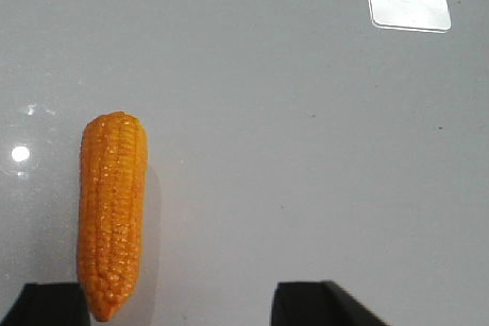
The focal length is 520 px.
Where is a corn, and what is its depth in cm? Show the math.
Pixel: (113, 141)
Edge pixels: (108, 320), (115, 113)
Apparent size = √((115 - 108)² + (320 - 113)²) = 207 px
Actual size ≈ 13.3 cm
Depth = focal length × actual size / apparent size = 520 × 13.3 / 207 = 33.4 cm
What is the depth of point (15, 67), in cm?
41.6
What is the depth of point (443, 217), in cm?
37.7
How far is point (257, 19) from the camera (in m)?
0.46
